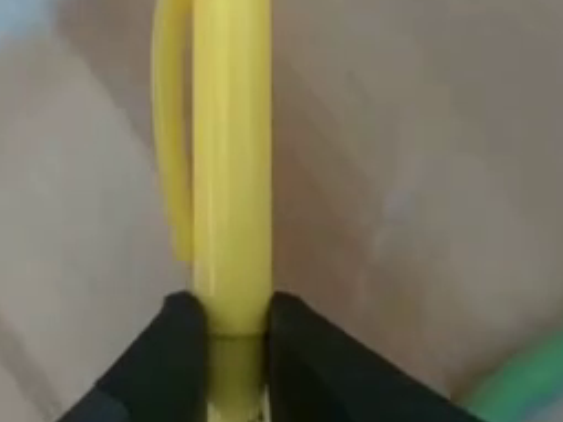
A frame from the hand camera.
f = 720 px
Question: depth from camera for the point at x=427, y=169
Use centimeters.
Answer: 12.8 cm

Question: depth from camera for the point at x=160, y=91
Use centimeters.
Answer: 12.5 cm

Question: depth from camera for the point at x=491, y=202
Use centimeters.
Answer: 12.8 cm

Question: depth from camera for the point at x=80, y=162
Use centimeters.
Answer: 12.8 cm

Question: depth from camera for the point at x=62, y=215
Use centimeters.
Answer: 12.9 cm

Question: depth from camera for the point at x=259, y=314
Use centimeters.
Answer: 10.8 cm

